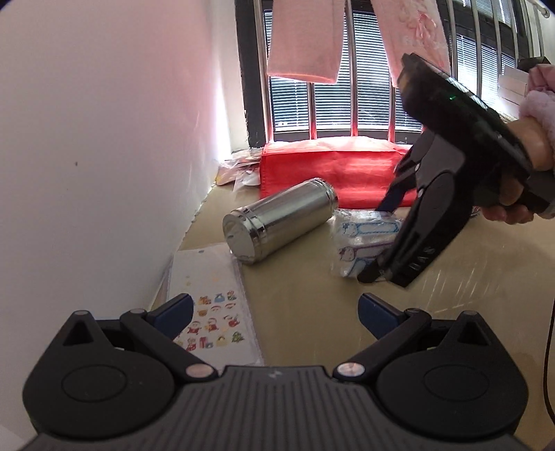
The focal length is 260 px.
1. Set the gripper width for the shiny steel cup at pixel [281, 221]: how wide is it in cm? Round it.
My estimate is 6cm.
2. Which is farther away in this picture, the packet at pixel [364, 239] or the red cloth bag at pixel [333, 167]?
That's the red cloth bag.
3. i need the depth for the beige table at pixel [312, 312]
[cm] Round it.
22cm, roughly.
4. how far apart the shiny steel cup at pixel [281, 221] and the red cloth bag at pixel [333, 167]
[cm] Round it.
It comes to 25cm.
